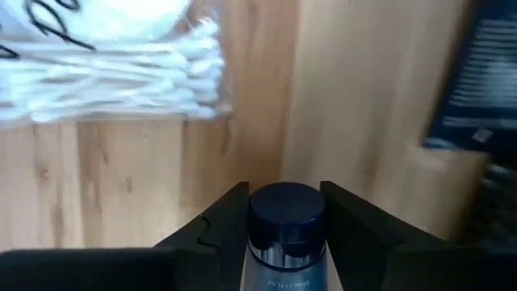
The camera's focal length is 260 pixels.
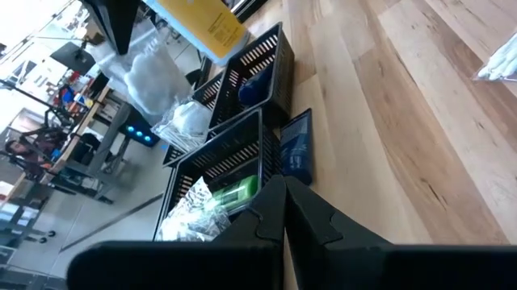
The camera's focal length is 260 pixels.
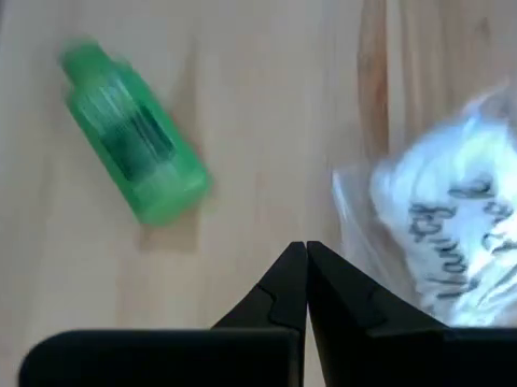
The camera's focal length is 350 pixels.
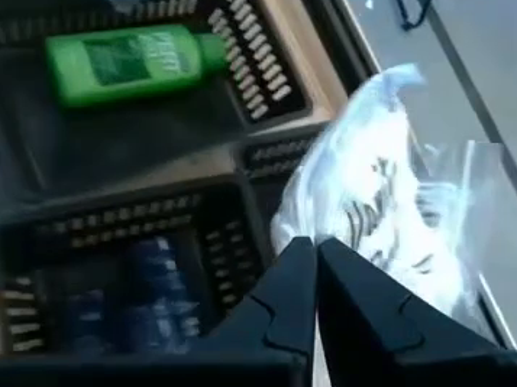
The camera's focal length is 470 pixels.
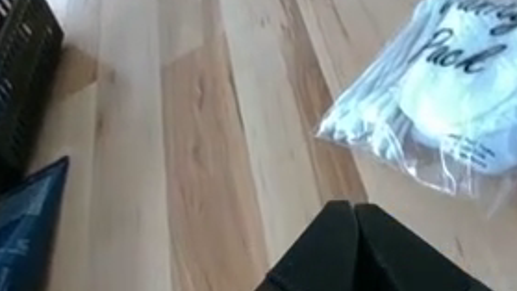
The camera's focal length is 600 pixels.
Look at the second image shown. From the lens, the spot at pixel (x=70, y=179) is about 335.3 centimetres away.
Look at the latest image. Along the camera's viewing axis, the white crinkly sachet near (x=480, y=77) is 20.7 centimetres out.
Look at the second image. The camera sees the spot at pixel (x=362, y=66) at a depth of 28.8 centimetres.
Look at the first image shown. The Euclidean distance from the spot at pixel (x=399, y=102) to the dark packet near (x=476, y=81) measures 2.6 centimetres.
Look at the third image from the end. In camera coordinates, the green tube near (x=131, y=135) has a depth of 16.4 centimetres.
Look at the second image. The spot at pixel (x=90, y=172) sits 316.7 centimetres from the camera.
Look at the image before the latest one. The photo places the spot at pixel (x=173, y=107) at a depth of 27.9 centimetres.
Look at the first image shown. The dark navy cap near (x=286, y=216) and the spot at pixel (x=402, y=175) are 6.2 centimetres apart.
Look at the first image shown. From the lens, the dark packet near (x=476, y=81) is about 9.5 centimetres away.
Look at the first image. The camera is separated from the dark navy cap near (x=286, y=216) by 8.2 centimetres.
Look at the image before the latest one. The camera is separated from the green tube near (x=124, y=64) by 25.0 centimetres.
